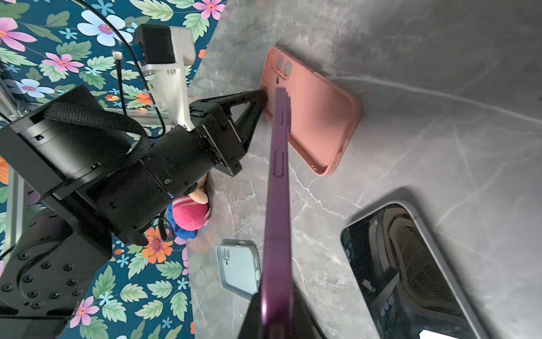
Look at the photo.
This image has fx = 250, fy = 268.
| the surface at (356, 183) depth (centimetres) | 20.6 |
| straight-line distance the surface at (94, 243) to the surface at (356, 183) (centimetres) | 21.7 |
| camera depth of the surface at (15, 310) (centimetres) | 19.1 |
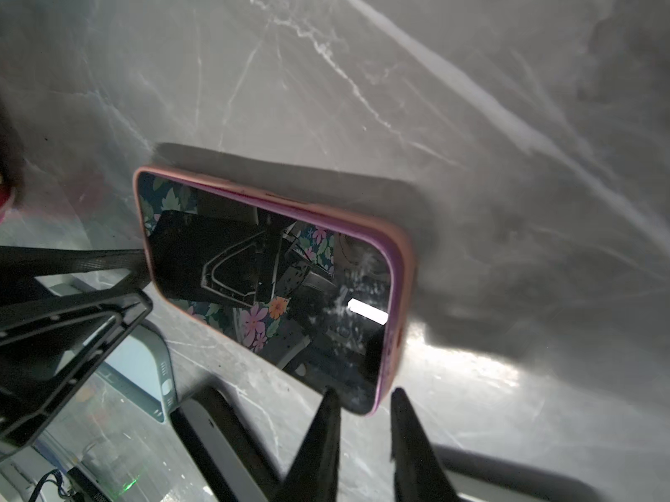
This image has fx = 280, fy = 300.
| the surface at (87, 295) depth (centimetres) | 14.5 |
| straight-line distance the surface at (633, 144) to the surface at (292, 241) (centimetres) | 10.1 |
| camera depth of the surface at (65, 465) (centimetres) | 51.3 |
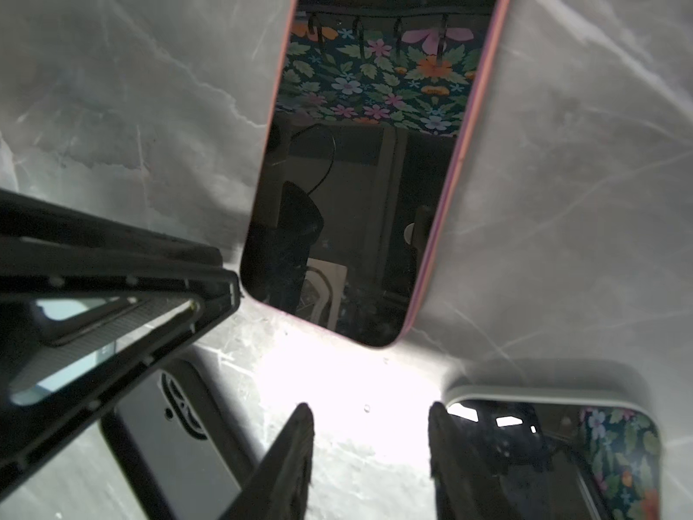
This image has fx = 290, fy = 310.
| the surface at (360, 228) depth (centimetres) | 12.3 |
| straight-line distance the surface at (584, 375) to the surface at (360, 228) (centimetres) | 10.0 |
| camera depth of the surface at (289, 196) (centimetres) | 13.1 |
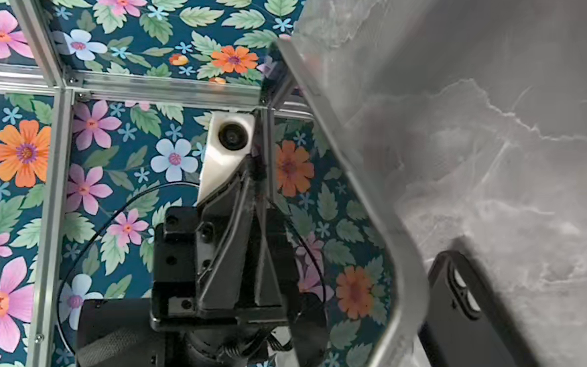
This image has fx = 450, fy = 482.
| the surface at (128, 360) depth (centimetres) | 30.5 |
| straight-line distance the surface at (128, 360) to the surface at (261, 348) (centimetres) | 9.3 |
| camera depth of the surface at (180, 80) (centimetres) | 89.4 |
